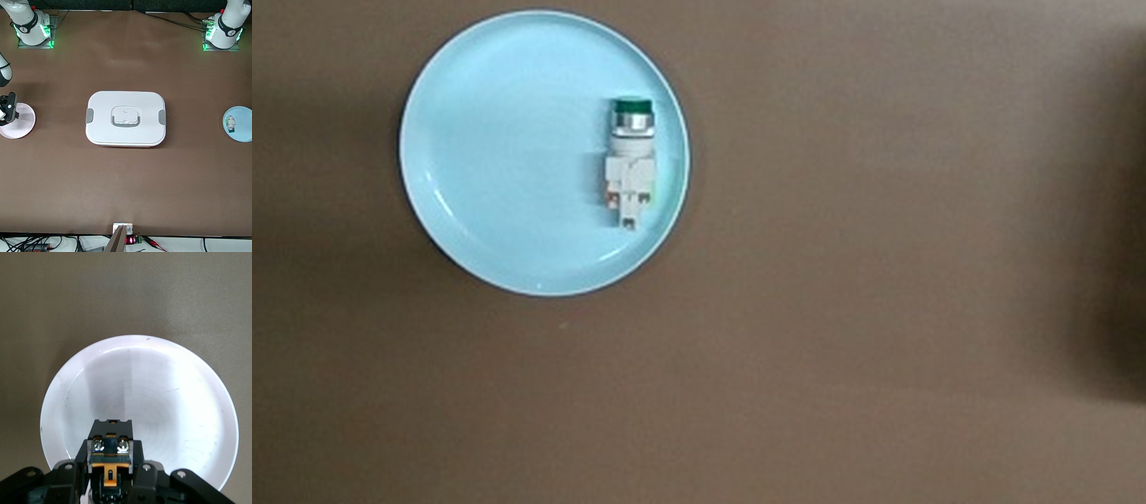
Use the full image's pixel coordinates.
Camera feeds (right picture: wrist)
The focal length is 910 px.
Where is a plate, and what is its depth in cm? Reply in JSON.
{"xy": [497, 182], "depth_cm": 59.6}
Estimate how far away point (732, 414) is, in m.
0.636
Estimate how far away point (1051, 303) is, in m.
0.614
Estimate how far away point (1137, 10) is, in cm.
57.0
